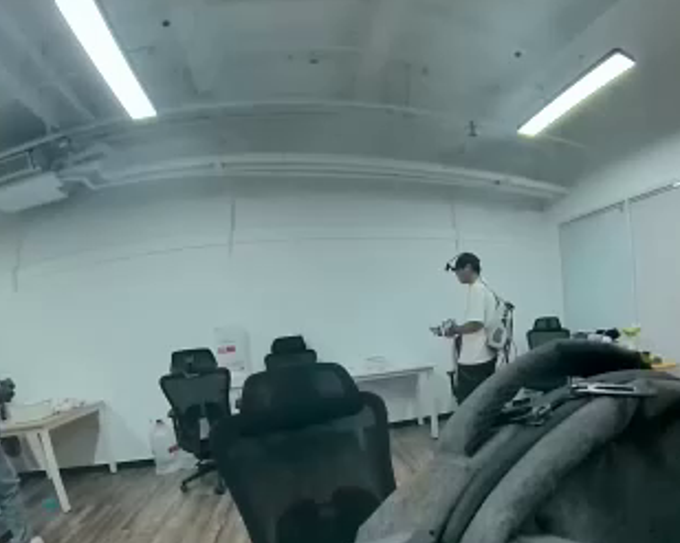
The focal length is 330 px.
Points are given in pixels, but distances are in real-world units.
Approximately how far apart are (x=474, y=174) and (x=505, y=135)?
79.1 cm

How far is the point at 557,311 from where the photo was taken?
3.68 metres

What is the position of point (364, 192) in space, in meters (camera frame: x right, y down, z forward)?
(0.248, -0.893, 3.906)

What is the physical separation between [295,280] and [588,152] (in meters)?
3.57

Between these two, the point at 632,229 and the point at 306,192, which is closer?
the point at 632,229

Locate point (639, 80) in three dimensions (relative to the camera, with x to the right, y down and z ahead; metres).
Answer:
(2.722, -2.225, 2.438)

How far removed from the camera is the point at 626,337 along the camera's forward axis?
6.963 feet

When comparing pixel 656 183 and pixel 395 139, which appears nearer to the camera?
pixel 656 183

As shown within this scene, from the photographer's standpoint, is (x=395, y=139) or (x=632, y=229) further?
(x=395, y=139)

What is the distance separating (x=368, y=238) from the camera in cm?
377.6

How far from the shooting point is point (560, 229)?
3711mm

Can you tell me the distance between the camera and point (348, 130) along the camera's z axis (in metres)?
3.67

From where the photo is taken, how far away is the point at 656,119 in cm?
227.9

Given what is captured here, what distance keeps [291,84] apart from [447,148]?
176.9 cm

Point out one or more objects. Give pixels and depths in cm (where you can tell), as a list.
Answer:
- chair (302,460): 86.2 cm
- bag (608,460)

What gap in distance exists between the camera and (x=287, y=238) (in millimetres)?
3724

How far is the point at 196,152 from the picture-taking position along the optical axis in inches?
139.02

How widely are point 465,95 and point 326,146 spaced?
61.90 inches
